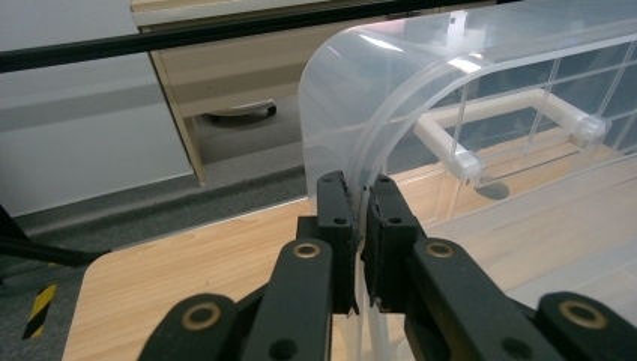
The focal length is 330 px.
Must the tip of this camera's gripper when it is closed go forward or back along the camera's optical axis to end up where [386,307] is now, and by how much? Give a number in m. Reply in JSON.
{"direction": "back", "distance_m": 0.030}

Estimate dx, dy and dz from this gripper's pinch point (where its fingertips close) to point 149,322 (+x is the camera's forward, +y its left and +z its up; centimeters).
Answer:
(15.6, 15.1, -11.1)

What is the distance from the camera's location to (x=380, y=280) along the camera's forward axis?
81mm

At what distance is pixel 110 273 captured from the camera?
0.306 metres

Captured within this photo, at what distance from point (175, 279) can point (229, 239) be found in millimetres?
60

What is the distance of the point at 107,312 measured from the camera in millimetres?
278

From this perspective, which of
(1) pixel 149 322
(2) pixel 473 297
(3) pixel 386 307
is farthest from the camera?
(1) pixel 149 322

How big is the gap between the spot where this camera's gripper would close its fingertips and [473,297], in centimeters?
6.0

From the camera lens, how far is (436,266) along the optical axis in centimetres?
6.7

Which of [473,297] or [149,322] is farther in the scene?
[149,322]

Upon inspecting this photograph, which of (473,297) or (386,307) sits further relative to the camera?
(386,307)

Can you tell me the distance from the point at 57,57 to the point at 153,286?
1.049 ft

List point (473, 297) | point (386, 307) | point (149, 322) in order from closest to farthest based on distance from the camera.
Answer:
point (473, 297) < point (386, 307) < point (149, 322)

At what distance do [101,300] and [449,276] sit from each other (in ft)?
1.063

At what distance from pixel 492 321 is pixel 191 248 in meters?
0.314

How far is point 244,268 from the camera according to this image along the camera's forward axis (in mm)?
302

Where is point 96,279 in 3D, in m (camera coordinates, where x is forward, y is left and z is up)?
(0.302, 0.208, -0.092)

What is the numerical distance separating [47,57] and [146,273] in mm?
308

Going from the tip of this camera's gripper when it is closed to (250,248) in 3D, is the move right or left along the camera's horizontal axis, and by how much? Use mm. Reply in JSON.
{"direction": "left", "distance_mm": 76}

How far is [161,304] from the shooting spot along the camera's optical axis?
0.921ft

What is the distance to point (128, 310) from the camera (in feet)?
0.914

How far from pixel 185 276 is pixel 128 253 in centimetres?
7.0

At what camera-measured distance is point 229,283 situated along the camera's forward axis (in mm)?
292

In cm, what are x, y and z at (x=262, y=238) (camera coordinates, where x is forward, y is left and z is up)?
(32.5, 5.7, -5.8)

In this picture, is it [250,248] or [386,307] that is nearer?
[386,307]

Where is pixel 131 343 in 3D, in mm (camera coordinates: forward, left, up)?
(259, 150, -131)

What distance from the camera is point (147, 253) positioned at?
0.320 metres
